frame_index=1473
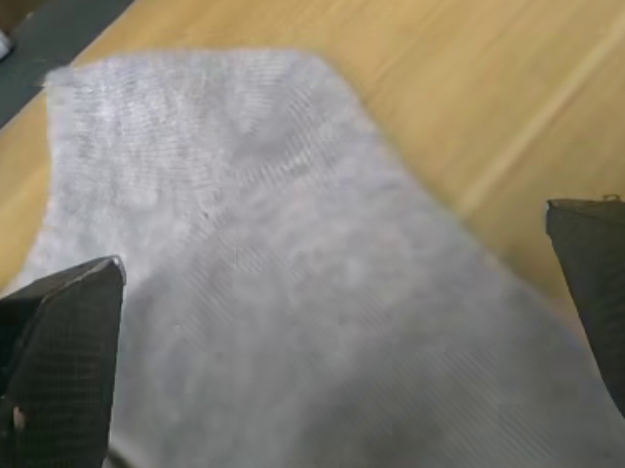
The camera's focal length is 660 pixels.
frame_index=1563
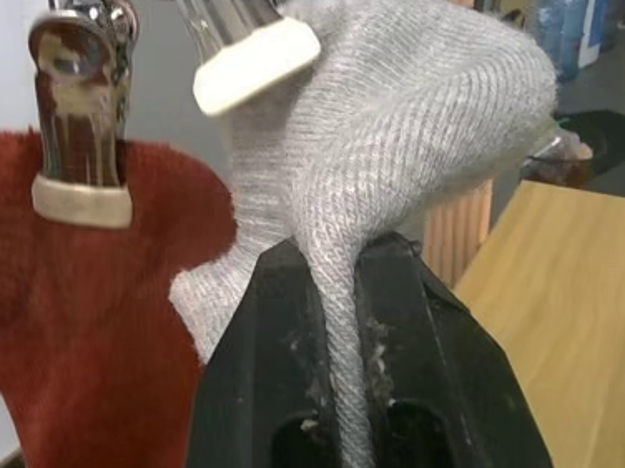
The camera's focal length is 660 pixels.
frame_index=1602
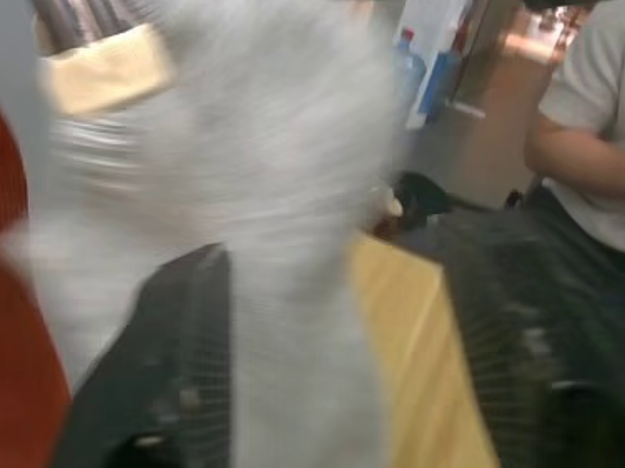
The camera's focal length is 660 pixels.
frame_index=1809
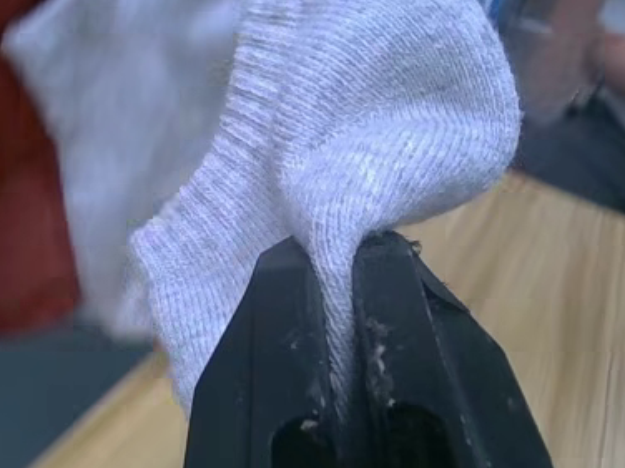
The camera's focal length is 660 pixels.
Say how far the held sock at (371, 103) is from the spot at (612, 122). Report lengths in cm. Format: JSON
{"value_cm": 102.1}
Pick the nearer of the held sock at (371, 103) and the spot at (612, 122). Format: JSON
{"value": "held sock at (371, 103)"}
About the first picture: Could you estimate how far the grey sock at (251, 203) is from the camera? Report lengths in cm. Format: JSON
{"value_cm": 13.9}
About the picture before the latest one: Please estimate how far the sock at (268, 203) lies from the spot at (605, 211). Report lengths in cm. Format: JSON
{"value_cm": 90.1}
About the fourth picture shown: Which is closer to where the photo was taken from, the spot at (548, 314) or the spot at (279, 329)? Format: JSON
{"value": "spot at (279, 329)"}
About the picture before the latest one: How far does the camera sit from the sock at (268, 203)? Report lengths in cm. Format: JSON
{"value_cm": 11.6}
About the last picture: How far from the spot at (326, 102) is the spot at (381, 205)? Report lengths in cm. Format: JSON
{"value_cm": 2.3}
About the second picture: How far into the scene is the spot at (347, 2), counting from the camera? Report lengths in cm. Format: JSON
{"value_cm": 11.2}
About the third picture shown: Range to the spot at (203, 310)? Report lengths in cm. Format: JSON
{"value_cm": 8.0}
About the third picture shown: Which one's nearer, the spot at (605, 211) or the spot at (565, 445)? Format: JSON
{"value": "spot at (565, 445)"}
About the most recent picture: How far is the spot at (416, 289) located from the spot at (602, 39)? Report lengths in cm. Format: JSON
{"value_cm": 101.4}
